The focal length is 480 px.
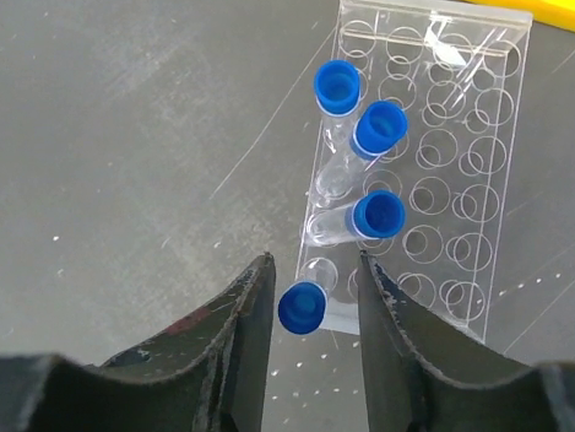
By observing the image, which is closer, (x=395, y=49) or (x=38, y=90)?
(x=395, y=49)

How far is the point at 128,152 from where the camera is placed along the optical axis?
23.3 centimetres

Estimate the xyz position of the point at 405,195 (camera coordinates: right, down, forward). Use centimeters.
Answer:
(5.3, -0.9, 21.4)

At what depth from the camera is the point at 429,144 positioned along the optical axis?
21.2cm

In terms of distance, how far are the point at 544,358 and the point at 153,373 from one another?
0.195 meters

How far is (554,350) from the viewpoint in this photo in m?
0.204

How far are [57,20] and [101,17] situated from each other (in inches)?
0.88

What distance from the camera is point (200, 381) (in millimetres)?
65

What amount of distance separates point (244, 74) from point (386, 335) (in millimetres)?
169

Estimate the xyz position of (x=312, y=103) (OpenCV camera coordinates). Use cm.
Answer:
(1.2, -5.2, 22.2)

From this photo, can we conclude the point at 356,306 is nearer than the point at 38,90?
Yes

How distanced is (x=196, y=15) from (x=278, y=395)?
0.181 meters

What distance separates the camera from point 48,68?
23.9cm

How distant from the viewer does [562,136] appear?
0.672ft

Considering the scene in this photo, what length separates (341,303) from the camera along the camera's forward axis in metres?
0.218

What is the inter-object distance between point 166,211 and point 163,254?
0.066ft

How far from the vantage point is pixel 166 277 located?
0.754 ft

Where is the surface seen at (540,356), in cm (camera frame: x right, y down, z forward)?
(11.2, 6.2, 20.5)

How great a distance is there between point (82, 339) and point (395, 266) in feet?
0.493

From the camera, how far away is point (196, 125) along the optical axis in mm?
228
